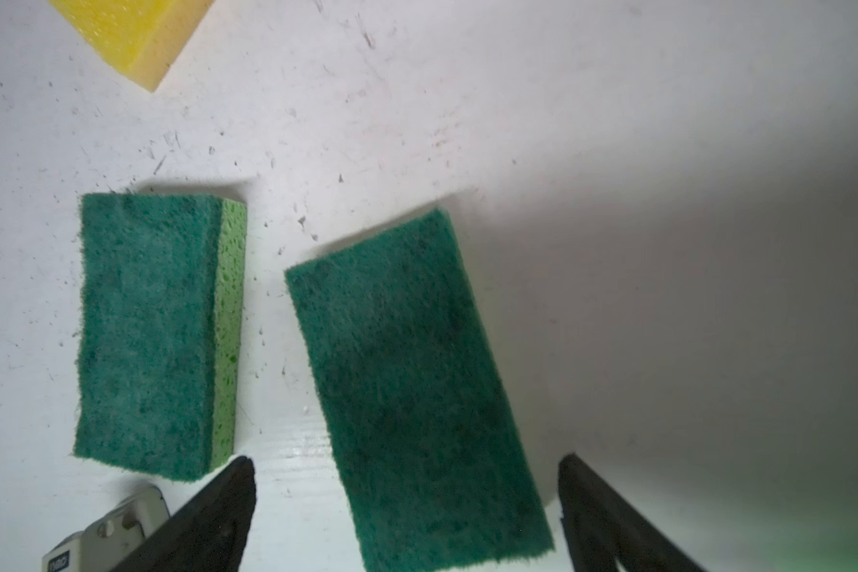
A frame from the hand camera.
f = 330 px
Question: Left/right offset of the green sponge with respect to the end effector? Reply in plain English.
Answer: Probably 0.2 inches right.

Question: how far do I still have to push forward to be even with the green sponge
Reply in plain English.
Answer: I'd say 1.0 inches.

